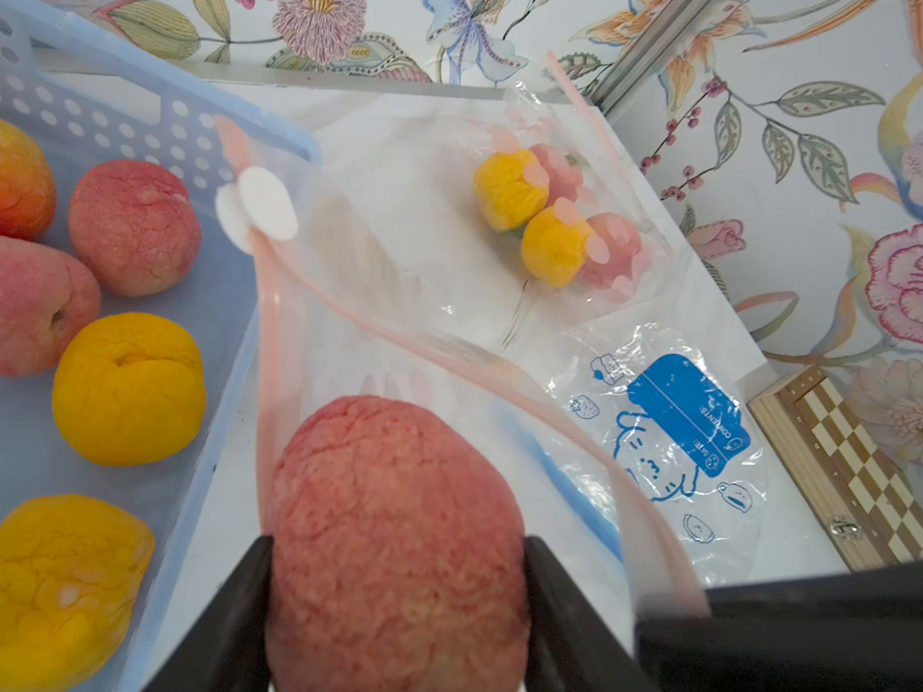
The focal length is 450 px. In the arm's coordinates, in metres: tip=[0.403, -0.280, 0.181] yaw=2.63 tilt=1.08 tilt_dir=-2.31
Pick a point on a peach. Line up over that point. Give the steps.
Peach: at (389, 462)
Where the gripper would land: (399, 564)
Error right in the picture ≈ -0.012 m
Error up in the picture ≈ 0.013 m
Picture right, in the arm's axes = (cos(yaw), sin(yaw)) = (cos(2.63), sin(2.63)) = (-0.872, 0.490)
Picture up, in the arm's axes = (-sin(yaw), cos(yaw)) = (-0.490, -0.872)
Move = error right × picture right + error up × picture up = -0.012 × (-0.872, 0.490) + 0.013 × (-0.490, -0.872) = (0.004, -0.017) m
Goal = tip + move = (0.403, -0.280) + (0.004, -0.017) = (0.407, -0.297) m
Length of the move = √(0.004² + (-0.017)²) = 0.017 m
Lined up before the move (within 0.02 m)? 0.017 < 0.02, so yes
